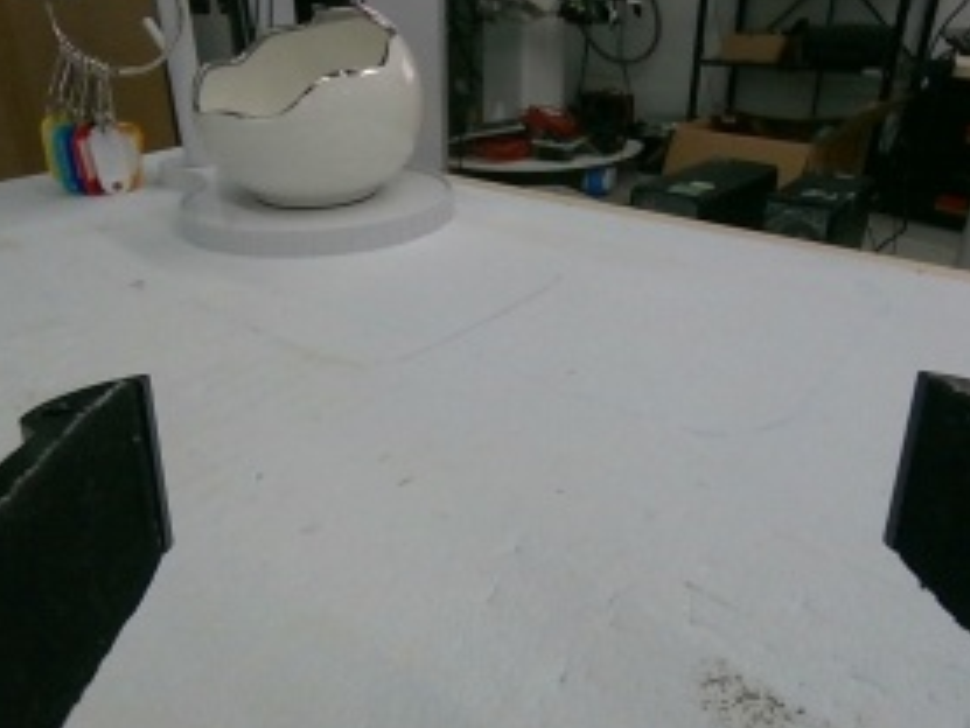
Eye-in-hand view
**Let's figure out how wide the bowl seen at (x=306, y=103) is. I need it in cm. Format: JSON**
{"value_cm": 12.4}

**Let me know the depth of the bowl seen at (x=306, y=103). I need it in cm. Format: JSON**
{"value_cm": 39.1}

